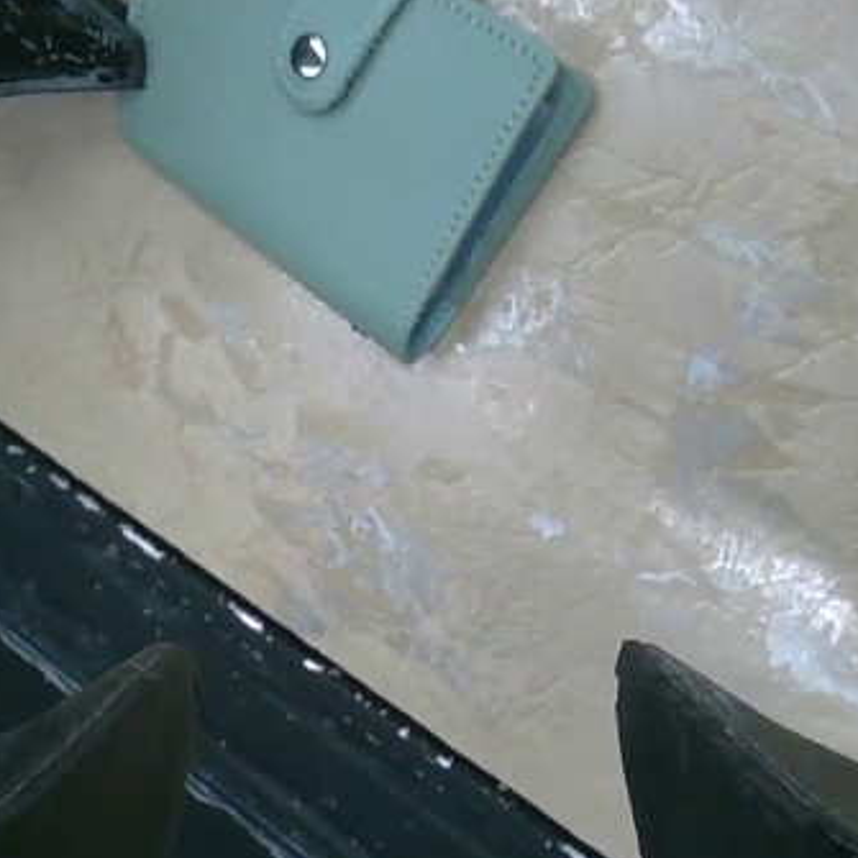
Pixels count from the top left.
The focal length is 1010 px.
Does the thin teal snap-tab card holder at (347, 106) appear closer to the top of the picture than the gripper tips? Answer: yes
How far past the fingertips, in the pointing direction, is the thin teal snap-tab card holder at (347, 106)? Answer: 14.1 cm
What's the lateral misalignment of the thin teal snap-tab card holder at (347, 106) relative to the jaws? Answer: 1.3 cm left
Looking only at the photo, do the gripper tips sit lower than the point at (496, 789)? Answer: no
